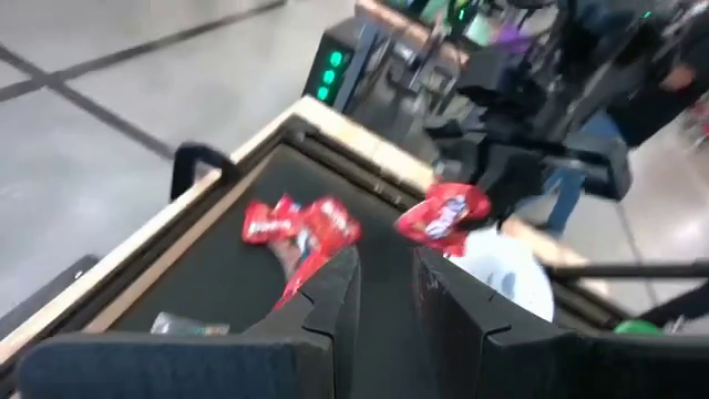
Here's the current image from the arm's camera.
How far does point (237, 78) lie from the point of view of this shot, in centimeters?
About 229.4 centimeters.
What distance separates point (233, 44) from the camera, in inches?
Point (233, 44) sits about 99.8 inches away.
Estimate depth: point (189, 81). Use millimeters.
Point (189, 81) sits about 2079 millimeters away.
